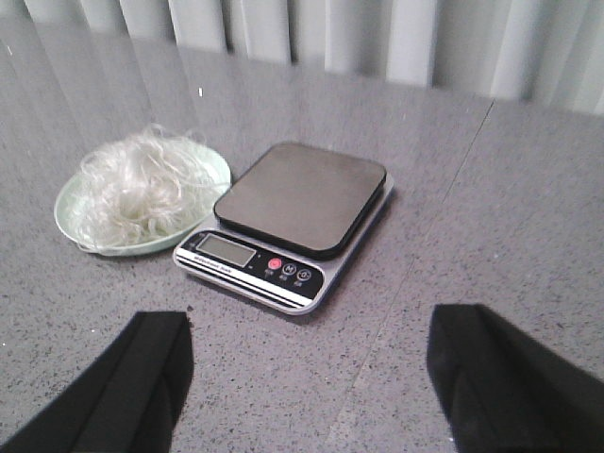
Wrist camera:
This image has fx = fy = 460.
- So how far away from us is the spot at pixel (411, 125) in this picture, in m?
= 0.615
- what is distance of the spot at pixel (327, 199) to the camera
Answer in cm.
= 44.8
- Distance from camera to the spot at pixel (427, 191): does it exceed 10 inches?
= Yes.
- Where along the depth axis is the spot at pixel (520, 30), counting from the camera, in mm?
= 596
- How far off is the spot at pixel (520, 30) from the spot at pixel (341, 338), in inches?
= 18.6
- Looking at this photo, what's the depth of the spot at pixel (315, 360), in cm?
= 35.6
